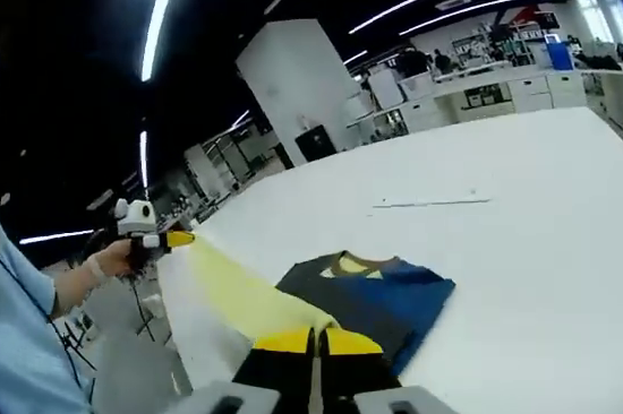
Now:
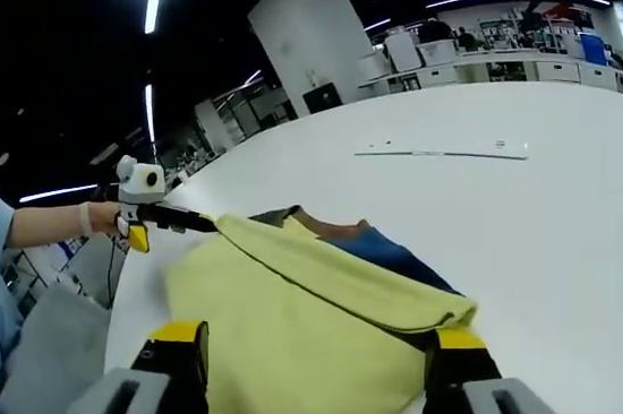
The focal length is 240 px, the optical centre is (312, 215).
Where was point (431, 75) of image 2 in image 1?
[412, 108]
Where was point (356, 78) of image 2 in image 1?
[343, 119]
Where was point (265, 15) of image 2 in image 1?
[252, 60]
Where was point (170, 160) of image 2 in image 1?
[164, 205]
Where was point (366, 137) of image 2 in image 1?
[378, 191]
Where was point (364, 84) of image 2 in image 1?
[351, 123]
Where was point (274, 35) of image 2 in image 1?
[261, 79]
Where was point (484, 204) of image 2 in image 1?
[467, 236]
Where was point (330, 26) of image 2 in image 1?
[314, 69]
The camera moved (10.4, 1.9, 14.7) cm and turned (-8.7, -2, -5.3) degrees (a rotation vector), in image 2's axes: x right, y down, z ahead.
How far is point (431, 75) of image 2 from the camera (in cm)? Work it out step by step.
Match in image 1: (412, 108)
Lens distortion: too large to triangulate
Depth by eye: about 166.7 cm
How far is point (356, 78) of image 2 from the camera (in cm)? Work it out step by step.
Match in image 1: (343, 119)
Lens distortion: too large to triangulate
Depth by eye: about 253.8 cm
